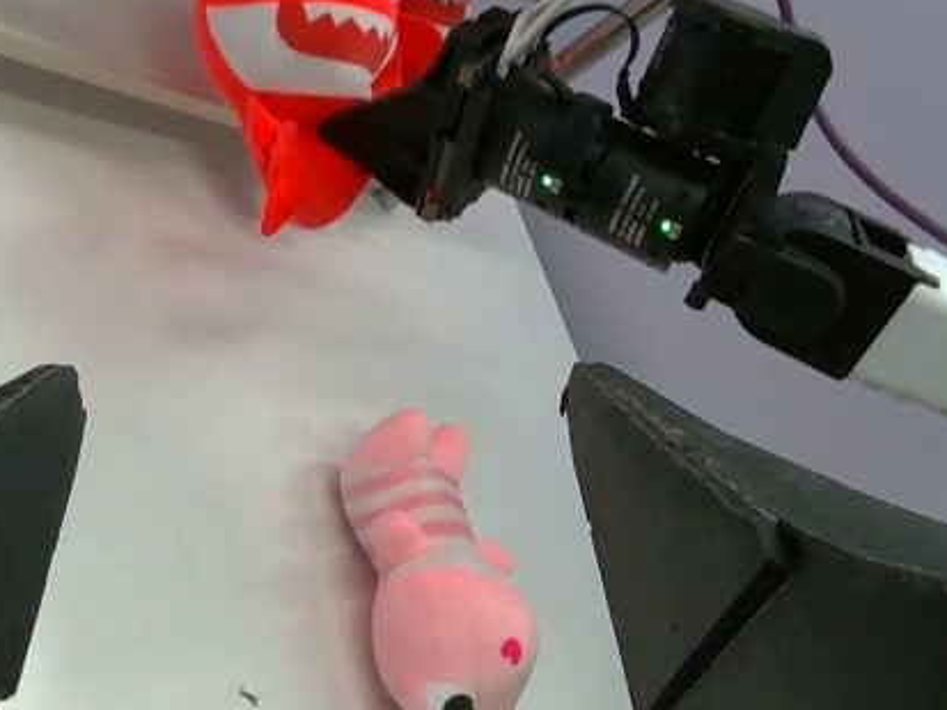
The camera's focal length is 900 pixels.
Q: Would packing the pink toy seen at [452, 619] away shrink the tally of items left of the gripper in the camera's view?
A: no
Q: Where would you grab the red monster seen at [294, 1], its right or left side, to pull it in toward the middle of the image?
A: right
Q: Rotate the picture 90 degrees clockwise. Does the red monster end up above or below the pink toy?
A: above
